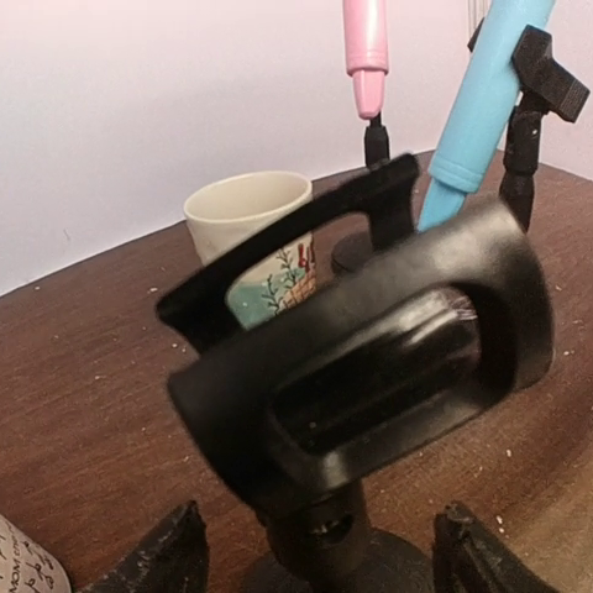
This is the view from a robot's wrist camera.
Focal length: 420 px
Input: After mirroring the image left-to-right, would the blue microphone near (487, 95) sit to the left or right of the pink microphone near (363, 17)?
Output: left
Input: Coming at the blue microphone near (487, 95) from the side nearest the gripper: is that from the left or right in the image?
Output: left
